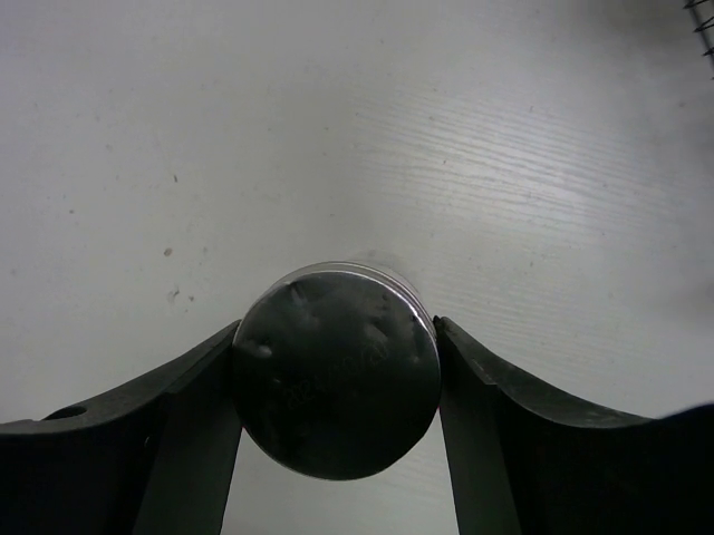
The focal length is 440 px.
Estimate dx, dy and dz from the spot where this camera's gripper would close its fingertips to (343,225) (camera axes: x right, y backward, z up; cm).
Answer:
(-0.5, -12.7, 4.7)

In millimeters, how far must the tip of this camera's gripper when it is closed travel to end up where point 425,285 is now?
133

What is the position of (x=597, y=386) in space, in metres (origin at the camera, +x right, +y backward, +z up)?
(0.147, -0.269, -0.071)

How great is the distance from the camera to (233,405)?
0.400ft

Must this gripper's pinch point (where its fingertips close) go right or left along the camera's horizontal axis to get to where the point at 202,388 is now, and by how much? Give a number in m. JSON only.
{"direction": "left", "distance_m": 0.030}

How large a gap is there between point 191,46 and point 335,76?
9.5 centimetres

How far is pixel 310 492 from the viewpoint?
0.914ft

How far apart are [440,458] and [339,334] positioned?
0.196 m

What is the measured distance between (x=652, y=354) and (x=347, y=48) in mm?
268

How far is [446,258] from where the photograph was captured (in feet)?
0.896

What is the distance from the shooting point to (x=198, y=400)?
0.097 metres

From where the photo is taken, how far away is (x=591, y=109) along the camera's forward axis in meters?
0.268

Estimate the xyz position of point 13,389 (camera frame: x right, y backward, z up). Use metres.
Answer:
(-0.228, -0.287, -0.078)

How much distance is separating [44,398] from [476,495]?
303mm

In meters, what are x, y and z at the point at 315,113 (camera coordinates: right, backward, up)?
(-0.028, -0.276, 0.099)

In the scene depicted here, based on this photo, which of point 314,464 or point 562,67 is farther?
point 562,67

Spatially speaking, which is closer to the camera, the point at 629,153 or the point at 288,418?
the point at 288,418

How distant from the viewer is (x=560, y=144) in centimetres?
26.9

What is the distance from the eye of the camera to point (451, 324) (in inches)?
5.29

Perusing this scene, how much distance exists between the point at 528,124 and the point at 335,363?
0.222 metres

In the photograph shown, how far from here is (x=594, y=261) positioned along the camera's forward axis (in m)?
0.269

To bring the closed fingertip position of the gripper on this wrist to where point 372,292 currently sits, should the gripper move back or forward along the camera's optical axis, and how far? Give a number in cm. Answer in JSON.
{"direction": "back", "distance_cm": 3.4}

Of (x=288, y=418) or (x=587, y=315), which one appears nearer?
(x=288, y=418)

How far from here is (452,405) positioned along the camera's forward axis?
0.117 m
